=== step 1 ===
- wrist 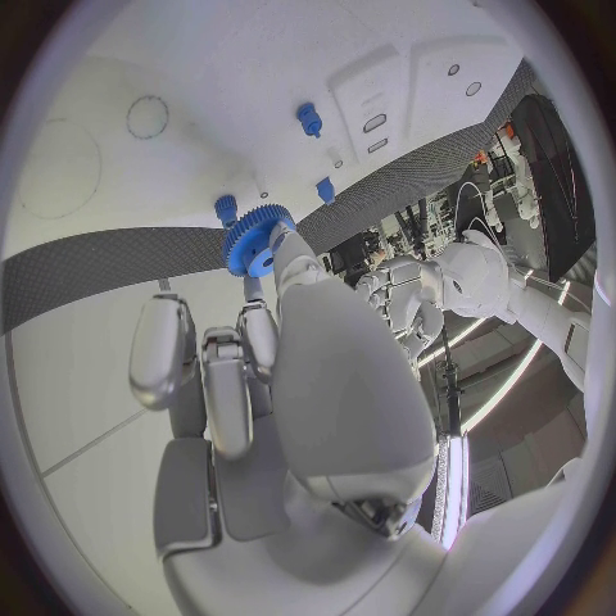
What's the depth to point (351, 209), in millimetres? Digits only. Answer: 361
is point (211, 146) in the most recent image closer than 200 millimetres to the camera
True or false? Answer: true
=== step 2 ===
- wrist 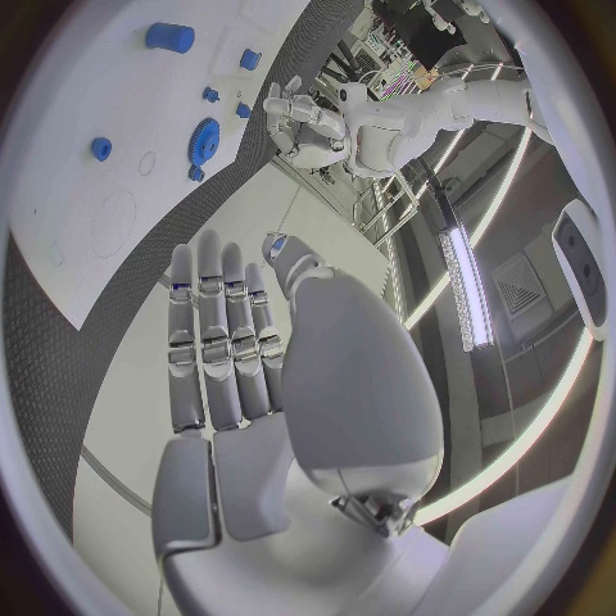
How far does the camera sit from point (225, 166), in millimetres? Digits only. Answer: 328
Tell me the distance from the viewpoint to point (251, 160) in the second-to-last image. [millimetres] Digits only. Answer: 123
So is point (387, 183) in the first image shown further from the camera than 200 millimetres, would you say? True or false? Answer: true
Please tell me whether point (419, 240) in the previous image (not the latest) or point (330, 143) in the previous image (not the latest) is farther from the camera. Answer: point (419, 240) in the previous image (not the latest)
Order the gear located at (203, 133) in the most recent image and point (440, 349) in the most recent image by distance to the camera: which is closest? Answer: gear located at (203, 133) in the most recent image
